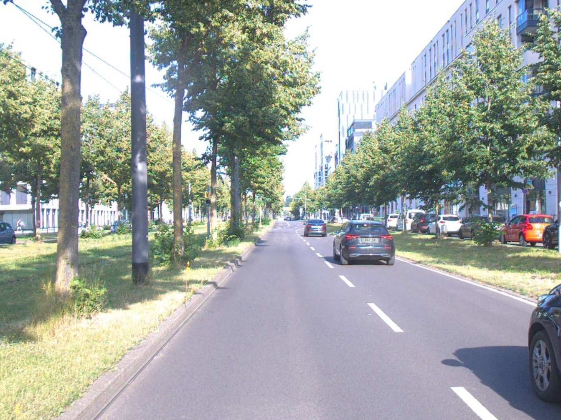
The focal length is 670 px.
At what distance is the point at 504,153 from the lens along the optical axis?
28.0 meters

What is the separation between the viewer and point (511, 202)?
210 feet

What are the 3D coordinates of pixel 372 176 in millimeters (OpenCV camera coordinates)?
(6793, -2332, 49512)

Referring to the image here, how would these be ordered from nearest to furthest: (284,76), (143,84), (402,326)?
1. (402,326)
2. (143,84)
3. (284,76)

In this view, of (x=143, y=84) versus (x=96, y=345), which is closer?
(x=96, y=345)

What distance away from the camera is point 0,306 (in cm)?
1115

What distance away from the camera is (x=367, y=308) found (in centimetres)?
1134

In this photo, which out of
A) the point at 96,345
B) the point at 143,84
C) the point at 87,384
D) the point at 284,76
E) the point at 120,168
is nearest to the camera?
the point at 87,384

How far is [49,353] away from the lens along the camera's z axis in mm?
7115

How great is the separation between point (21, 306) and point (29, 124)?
22.0m

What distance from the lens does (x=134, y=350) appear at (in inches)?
276

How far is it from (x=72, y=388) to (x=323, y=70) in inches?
960

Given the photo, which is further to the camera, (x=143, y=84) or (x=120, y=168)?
(x=120, y=168)

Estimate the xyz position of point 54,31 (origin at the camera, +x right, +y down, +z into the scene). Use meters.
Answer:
(-3.07, -2.32, 9.26)

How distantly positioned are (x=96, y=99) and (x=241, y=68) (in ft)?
83.0

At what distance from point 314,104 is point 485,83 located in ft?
23.6

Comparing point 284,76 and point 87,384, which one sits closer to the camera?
point 87,384

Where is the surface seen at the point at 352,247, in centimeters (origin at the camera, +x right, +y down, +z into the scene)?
(222, 112, 2086)

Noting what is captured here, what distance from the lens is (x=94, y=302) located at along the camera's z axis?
887cm

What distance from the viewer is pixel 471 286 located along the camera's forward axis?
1477 centimetres

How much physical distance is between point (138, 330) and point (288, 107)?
19600mm

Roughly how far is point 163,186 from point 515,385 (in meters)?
72.8

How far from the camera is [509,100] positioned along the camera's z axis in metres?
27.3
